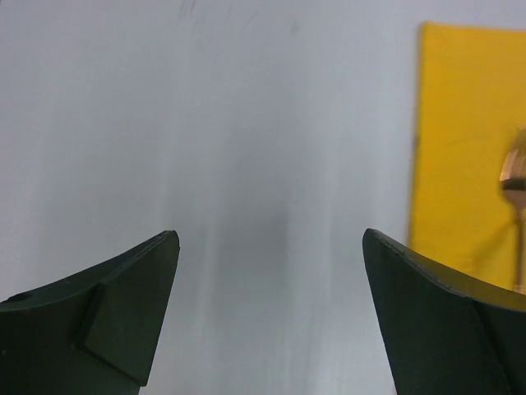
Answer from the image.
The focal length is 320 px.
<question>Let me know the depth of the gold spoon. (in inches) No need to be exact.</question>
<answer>9 inches</answer>
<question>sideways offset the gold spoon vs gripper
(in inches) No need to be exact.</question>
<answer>right by 7 inches</answer>
